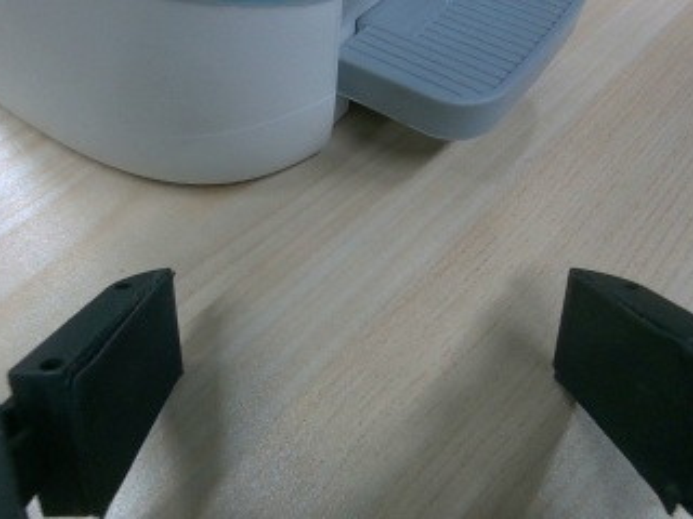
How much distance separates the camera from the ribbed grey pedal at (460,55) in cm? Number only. 11.3
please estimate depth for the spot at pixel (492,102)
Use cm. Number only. 10.9
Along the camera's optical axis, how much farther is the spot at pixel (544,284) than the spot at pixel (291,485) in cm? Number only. 2.5
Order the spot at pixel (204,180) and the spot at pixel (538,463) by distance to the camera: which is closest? spot at pixel (538,463)
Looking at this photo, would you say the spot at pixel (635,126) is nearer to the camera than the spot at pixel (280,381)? no
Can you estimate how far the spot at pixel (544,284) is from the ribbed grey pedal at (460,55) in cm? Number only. 6.0
